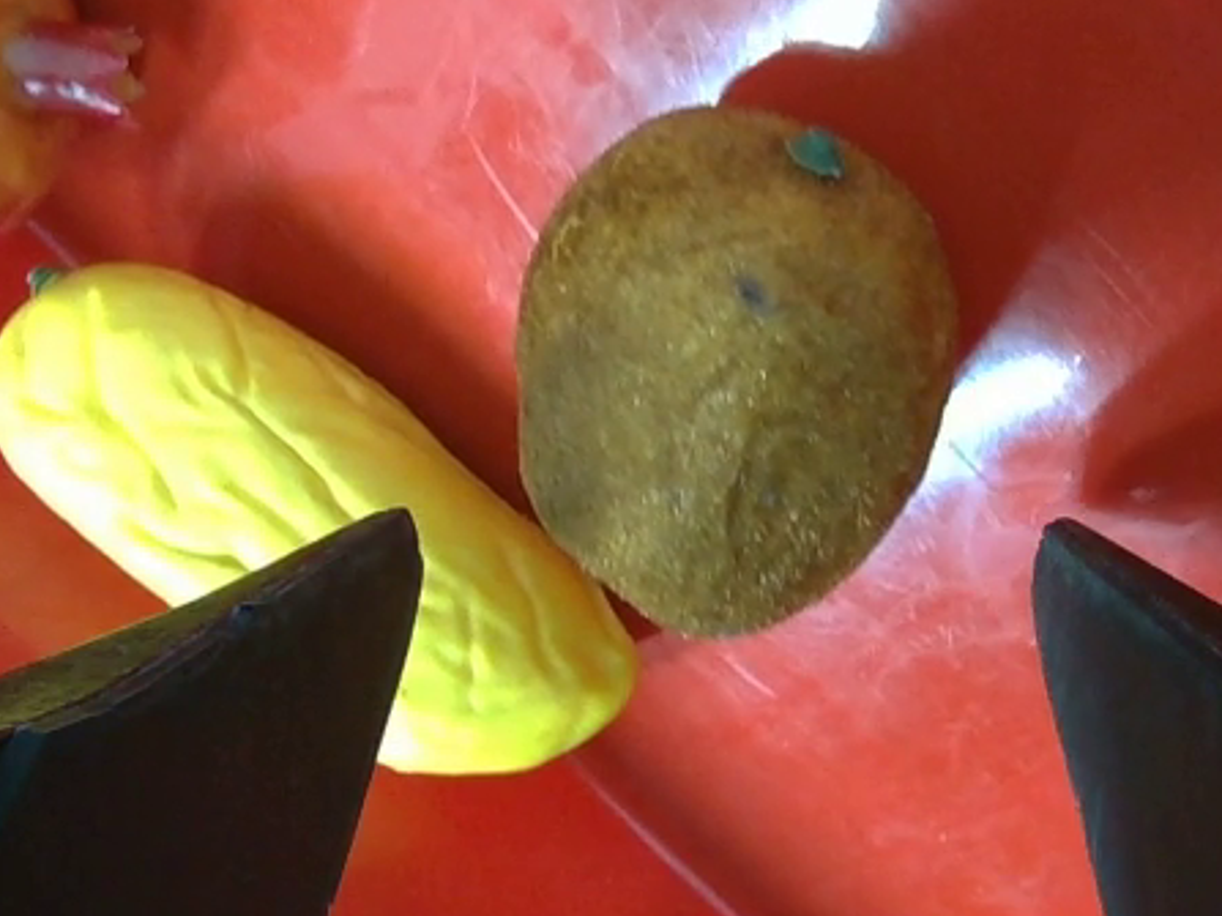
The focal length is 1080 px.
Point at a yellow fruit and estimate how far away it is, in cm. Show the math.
Pixel: (198, 436)
Edges: (25, 304), (588, 737)
Span in the image = sqrt((588 - 25)^2 + (737 - 304)^2) = 710 px
Physical span: about 12.0 cm
Depth = focal length * physical span / span in the image = 1080 * 12.0 / 710 = 18.3 cm
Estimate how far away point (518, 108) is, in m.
0.162
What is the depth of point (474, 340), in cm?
18.8
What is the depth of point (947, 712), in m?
0.187
